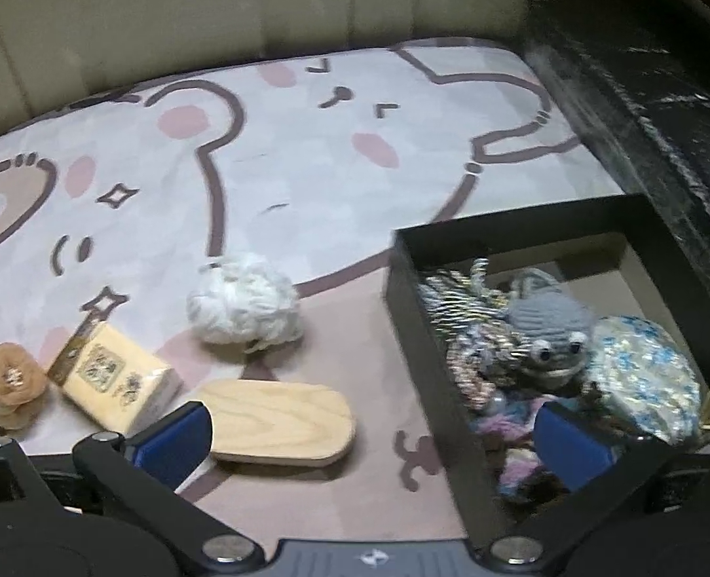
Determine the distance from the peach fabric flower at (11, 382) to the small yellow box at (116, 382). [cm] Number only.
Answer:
8.3
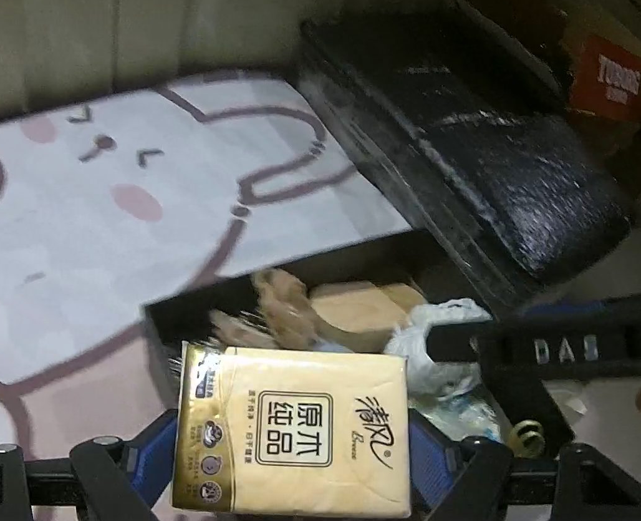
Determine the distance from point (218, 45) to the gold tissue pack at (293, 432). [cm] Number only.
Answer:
45.0
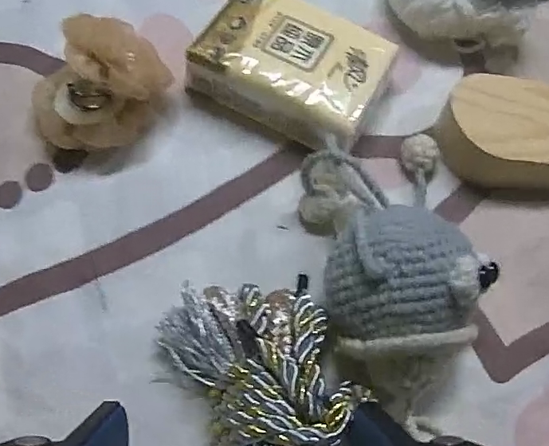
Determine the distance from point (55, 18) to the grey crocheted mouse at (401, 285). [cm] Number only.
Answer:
18.7
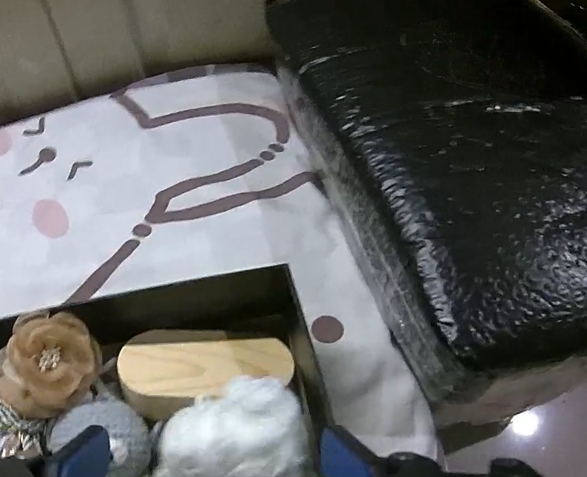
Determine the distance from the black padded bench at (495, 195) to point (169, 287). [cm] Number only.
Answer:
18.5
